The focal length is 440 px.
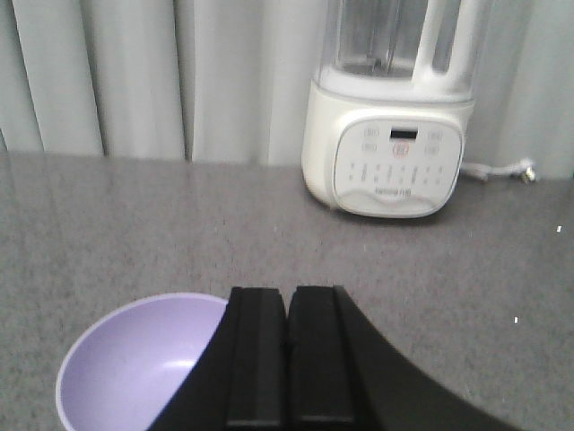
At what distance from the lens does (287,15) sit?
0.63m

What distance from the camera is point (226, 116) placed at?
2.278ft

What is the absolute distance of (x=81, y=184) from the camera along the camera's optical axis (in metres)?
0.63

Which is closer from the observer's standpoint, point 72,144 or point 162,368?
point 162,368

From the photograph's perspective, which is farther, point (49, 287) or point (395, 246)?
point (395, 246)

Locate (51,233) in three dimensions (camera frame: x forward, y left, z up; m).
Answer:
(0.520, 0.274, -0.037)

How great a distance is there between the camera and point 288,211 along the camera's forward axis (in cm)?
59.5

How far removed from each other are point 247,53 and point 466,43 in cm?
30.9

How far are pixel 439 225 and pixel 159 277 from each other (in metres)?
0.36

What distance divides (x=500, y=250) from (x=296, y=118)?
13.40 inches

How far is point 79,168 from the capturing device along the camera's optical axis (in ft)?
2.22

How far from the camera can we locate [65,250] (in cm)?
49.4

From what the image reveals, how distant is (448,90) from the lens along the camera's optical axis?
0.52 meters

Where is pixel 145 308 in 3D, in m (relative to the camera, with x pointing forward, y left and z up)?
(0.344, 0.109, -0.082)

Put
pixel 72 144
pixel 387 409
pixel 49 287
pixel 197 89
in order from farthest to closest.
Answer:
pixel 72 144 > pixel 197 89 > pixel 49 287 > pixel 387 409

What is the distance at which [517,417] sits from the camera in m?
0.34

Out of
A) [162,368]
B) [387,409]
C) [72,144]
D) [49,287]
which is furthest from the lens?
[72,144]

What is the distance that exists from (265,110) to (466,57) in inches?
12.16

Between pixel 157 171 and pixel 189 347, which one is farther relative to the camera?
pixel 157 171

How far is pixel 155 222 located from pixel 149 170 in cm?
15.8

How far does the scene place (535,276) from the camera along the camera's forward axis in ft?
1.65

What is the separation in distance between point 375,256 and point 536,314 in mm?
168

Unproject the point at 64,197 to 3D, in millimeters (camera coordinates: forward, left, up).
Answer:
(595, 297, 6)
